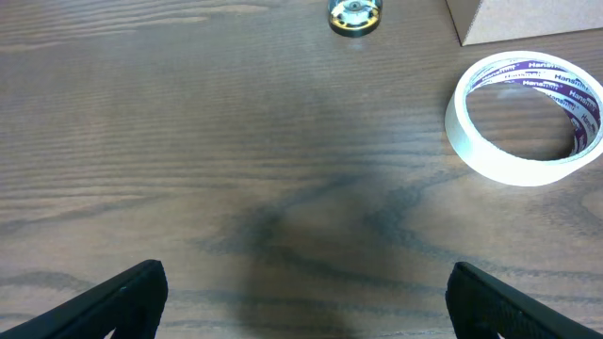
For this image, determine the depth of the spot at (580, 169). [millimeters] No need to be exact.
194 mm
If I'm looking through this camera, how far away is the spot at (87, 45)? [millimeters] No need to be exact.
305 mm
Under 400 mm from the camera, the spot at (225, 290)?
Yes
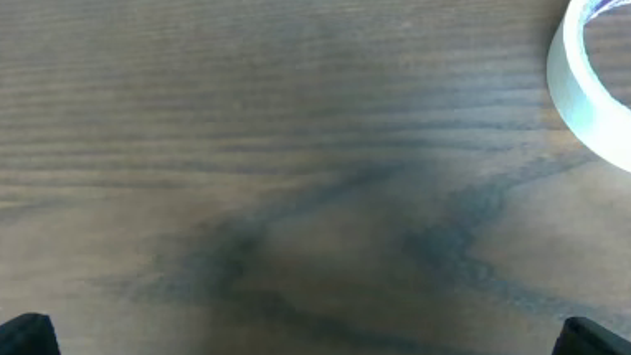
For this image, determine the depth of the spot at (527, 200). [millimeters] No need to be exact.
202 mm
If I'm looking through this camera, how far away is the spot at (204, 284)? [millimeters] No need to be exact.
205 mm
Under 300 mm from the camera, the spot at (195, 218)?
Yes
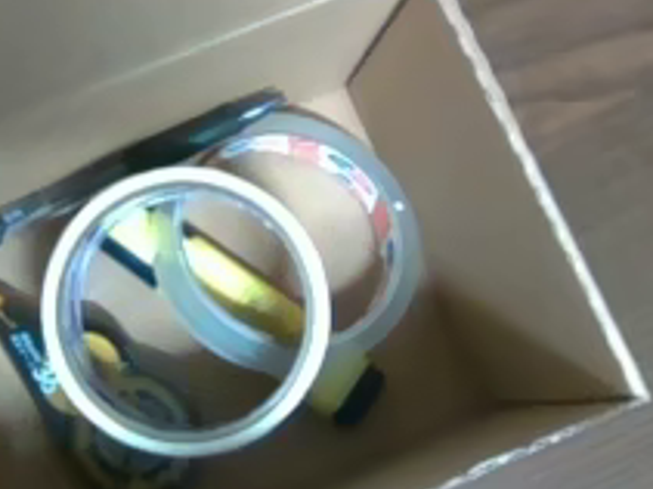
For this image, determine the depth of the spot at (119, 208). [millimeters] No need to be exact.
316 mm
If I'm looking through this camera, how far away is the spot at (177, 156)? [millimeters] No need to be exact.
338 mm
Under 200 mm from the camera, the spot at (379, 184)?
No
